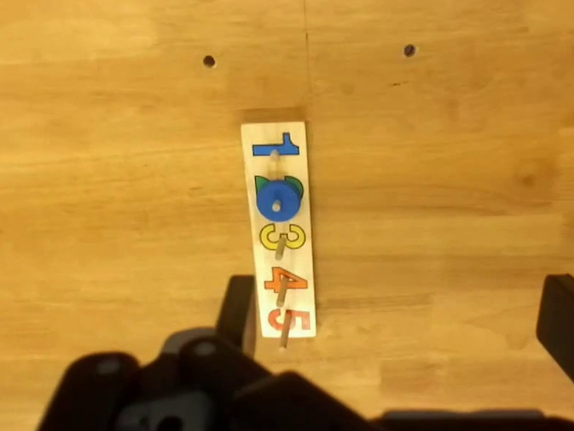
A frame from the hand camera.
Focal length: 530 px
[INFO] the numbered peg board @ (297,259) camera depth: 501 millimeters
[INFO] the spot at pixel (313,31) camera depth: 425 millimeters
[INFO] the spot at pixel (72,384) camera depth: 101 millimeters
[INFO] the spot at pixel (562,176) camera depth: 449 millimeters
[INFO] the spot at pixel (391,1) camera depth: 411 millimeters
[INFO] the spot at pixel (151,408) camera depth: 109 millimeters
